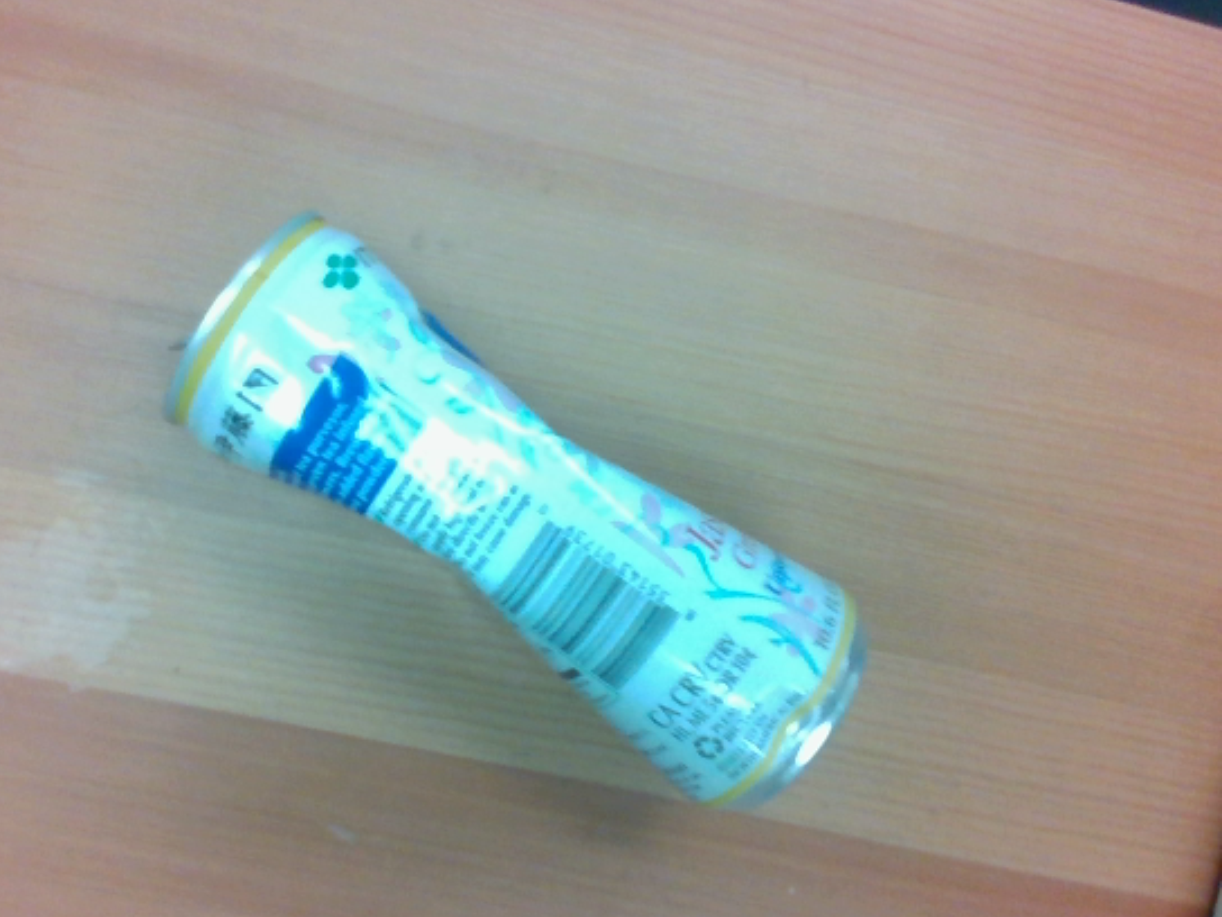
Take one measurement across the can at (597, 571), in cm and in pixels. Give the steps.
Real size ≈ 14.6 cm
Edges: (219, 299), (828, 737)
Apparent size = √((828 − 219)² + (737 − 299)²) = 750 px
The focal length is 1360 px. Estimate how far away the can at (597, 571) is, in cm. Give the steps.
Depth = focal length × real size ÷ apparent size = 1360 × 14.6 ÷ 750 = 26.5 cm
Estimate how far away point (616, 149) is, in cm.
32.5
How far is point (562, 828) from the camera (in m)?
0.32
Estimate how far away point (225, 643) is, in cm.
30.8
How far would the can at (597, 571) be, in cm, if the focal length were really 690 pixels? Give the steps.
Depth = focal length × real size ÷ apparent size = 690 × 14.6 ÷ 750 = 13.4 cm
